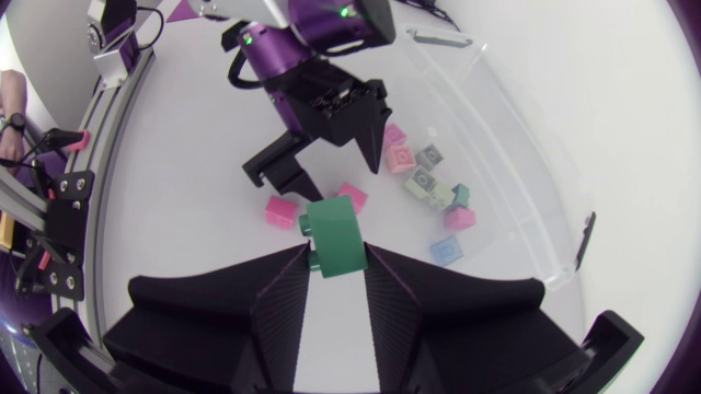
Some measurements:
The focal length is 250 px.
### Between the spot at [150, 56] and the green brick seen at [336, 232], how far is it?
About 0.484 meters

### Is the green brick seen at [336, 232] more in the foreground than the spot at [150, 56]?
Yes

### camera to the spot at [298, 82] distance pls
About 0.178 meters

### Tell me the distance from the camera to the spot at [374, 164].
About 0.285 meters

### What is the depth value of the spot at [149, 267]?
About 0.209 meters

